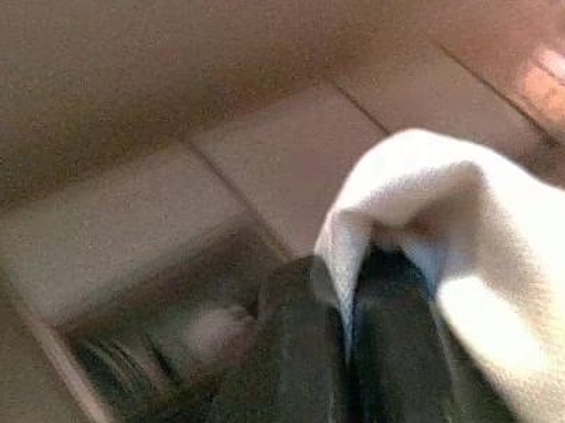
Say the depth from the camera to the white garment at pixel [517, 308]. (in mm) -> approx. 68 mm
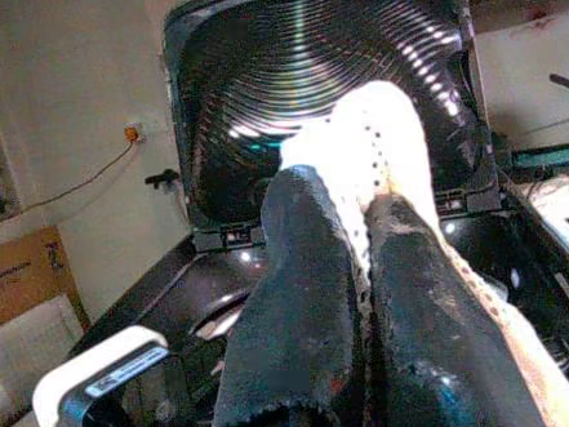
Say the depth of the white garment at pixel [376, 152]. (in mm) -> approx. 99 mm
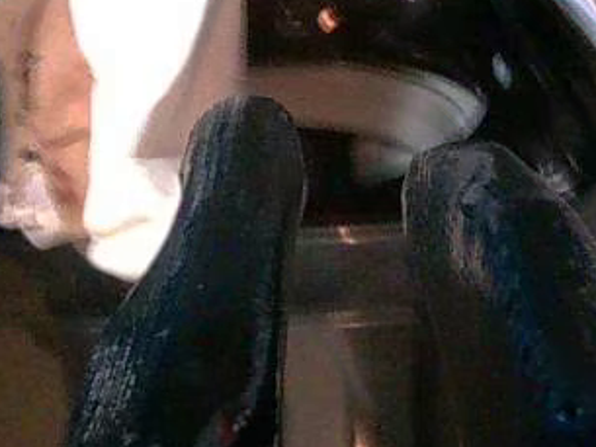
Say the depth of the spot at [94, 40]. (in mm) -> approx. 356 mm
